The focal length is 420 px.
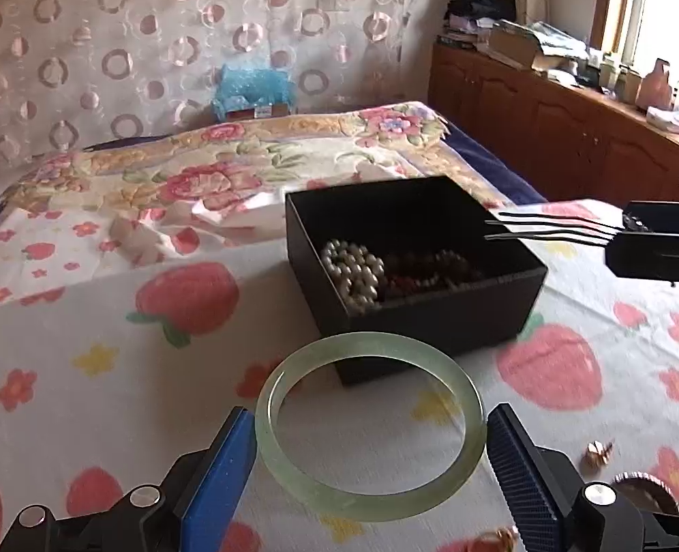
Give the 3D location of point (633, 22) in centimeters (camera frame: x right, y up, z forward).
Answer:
(131.0, 121.6, 131.4)

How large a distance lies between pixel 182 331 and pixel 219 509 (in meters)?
0.19

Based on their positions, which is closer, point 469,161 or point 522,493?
point 522,493

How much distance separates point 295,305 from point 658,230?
22.3 cm

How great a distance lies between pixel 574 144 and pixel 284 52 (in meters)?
1.35

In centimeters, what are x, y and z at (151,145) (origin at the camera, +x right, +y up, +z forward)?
(-59.2, 41.3, 118.3)

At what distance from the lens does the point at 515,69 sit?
1.51 m

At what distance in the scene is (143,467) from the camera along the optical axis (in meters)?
0.18

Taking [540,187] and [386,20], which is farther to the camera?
[386,20]

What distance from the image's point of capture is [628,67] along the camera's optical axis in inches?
51.47

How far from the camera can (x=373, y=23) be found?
1.79 m

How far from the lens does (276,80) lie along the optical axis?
1.80m

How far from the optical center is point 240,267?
303 millimetres

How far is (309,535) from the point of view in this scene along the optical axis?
0.518ft

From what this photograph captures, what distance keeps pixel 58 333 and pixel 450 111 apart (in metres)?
2.13

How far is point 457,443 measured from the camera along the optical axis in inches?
7.67

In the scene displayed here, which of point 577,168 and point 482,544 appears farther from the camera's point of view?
point 577,168

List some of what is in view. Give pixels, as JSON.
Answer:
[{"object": "pale green jade bangle", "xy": [371, 435]}]
